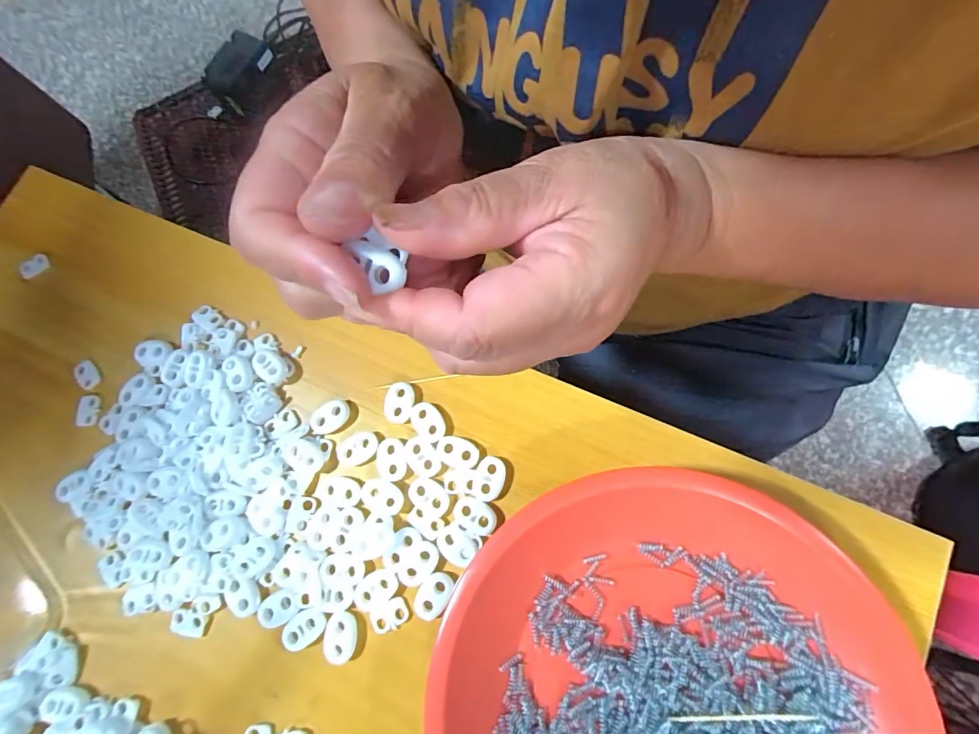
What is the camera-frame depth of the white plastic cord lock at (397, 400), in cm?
24.2
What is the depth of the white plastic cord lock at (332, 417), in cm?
24.3
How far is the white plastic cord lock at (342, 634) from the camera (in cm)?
21.6
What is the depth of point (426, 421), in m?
0.23
